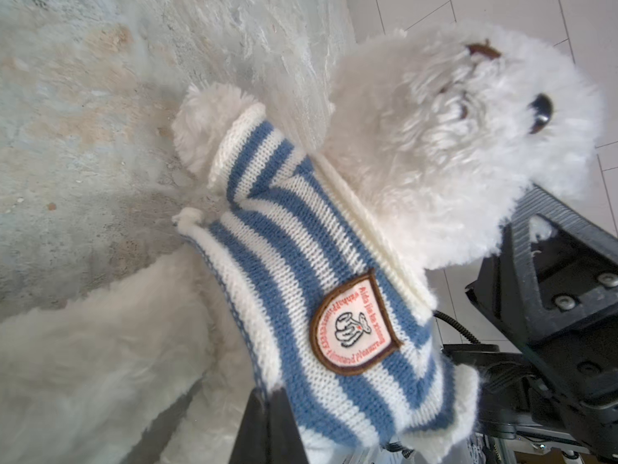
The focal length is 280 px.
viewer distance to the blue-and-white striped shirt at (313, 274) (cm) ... 10.5
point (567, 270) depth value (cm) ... 17.5
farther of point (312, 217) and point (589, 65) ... point (589, 65)
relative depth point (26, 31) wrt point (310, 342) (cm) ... 3.0
